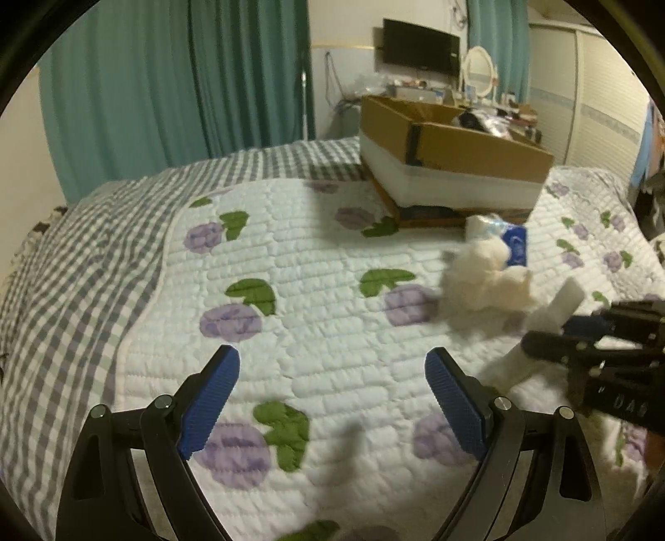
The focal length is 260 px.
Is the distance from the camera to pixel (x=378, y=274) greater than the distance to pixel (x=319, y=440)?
yes
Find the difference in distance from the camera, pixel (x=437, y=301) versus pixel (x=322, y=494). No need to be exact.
9 centimeters
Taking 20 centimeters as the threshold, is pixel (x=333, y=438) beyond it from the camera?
no
